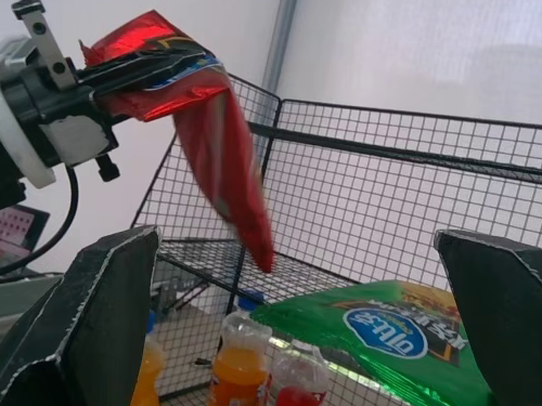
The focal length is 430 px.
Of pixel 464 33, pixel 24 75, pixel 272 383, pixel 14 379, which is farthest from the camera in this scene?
pixel 464 33

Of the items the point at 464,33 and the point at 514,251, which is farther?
the point at 464,33

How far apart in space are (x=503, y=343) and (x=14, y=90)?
223 mm

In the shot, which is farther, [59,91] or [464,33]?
[464,33]

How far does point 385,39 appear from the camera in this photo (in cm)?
81.0

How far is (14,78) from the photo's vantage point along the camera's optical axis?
0.20 meters

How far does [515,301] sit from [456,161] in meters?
0.23

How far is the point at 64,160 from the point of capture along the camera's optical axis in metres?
0.22

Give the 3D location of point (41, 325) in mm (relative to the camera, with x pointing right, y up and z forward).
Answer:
(-33, -18, 62)

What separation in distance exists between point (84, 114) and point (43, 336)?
17.3 cm

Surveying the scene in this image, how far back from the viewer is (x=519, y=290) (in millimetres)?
75

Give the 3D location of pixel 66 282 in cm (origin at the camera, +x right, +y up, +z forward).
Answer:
(-3.3, -1.3, 6.9)

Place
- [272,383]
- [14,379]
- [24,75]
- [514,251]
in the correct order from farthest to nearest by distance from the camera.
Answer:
[272,383] → [24,75] → [514,251] → [14,379]

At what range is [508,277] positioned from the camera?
78 millimetres

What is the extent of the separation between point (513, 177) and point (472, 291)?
0.22m

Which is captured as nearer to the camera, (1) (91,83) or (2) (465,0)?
(1) (91,83)

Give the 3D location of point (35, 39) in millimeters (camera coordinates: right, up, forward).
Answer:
(-109, 76, 193)

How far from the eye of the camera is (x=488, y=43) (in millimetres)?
707

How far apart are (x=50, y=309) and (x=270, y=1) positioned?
95.4cm

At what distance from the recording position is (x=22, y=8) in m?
0.19

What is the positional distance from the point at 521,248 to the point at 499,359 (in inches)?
0.83

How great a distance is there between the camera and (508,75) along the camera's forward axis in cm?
68.6

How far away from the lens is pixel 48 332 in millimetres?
61
